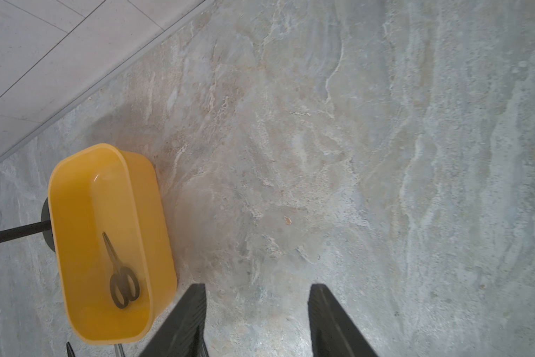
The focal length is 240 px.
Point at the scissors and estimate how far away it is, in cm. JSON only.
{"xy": [120, 283], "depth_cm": 39.0}
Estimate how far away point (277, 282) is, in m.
0.309
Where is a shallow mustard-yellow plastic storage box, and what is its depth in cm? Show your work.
Position in the image: (103, 189)
Edge pixels: (56, 254), (166, 233)
Size in the image = √((166 − 56)² + (254 − 233)²) = 112 px
Real size ≈ 17.6 cm
Distance = focal length × real size ÷ size in the image = 240 × 17.6 ÷ 112 = 37.7 cm
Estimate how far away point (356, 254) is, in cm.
27.8
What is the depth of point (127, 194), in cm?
39.3
